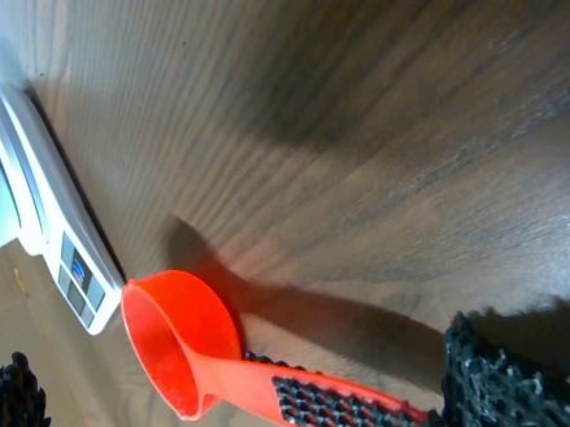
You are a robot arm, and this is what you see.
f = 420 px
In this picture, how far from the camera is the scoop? The depth is 6.6in.
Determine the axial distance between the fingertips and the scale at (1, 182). The scale is 9.2in ahead.
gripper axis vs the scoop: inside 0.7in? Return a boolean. false
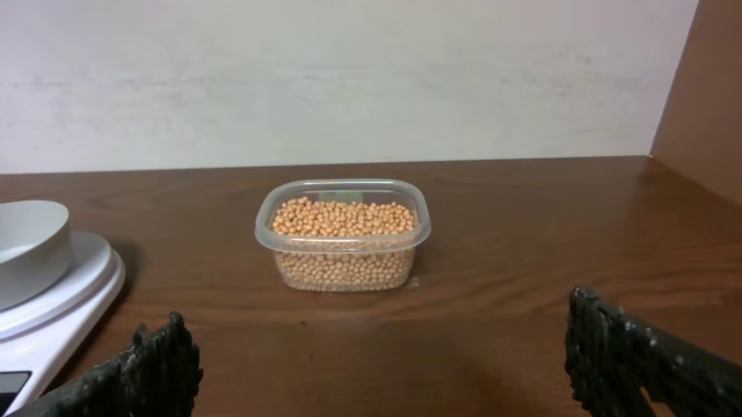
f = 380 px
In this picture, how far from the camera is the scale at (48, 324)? The depth is 11.8in.
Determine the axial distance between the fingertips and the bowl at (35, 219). The bowl at (35, 219) is 9.7in ahead.
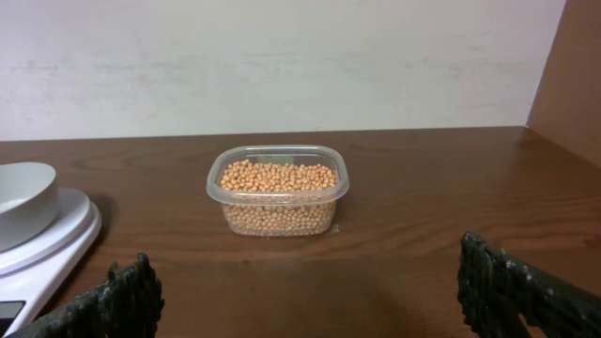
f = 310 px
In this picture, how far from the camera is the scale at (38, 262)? The depth is 11.8in.
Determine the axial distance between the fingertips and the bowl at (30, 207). The bowl at (30, 207) is 6.9in ahead.
